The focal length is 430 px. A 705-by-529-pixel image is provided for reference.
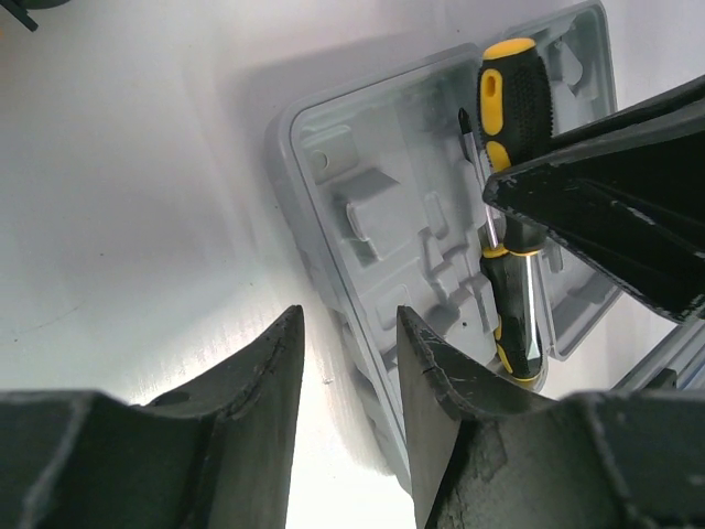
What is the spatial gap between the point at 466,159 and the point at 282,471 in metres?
0.172

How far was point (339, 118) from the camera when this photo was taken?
0.574 ft

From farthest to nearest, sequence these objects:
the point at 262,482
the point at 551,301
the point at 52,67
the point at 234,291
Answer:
the point at 551,301, the point at 234,291, the point at 52,67, the point at 262,482

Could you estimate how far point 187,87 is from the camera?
0.145 metres

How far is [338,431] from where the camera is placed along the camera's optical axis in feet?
0.655

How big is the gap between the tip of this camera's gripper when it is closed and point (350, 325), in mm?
24

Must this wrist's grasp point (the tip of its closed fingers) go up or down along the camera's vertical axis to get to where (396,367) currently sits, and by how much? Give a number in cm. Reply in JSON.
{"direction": "down", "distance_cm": 2.9}

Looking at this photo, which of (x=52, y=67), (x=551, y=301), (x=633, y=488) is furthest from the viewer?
(x=551, y=301)

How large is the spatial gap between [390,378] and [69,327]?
0.409 ft

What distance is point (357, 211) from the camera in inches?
6.89

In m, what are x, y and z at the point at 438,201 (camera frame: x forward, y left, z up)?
(0.215, -0.042, 0.032)

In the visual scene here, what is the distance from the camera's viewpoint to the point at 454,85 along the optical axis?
0.682ft

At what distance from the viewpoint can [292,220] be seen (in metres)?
0.168

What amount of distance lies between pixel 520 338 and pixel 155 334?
0.188 meters

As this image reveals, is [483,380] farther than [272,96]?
No

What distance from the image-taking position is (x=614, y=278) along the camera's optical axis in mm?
148

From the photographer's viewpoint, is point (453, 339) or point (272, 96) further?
point (453, 339)

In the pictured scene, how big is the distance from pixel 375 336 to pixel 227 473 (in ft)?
0.460

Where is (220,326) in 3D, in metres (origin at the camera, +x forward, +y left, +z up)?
(0.160, 0.050, -0.023)

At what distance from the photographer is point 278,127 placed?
5.92 inches

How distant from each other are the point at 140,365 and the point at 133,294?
0.080ft

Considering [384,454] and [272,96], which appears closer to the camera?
[272,96]

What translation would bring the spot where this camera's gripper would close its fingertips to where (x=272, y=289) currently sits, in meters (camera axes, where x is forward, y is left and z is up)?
(0.023, 0.031, 0.009)

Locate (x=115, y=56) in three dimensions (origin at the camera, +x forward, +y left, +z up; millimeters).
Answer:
(131, 74, 65)

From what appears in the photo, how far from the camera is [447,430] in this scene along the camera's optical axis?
6.7 centimetres

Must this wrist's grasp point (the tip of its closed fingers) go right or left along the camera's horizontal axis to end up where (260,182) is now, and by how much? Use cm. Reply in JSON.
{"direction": "left", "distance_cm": 3.4}

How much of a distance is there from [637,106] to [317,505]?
0.688 feet
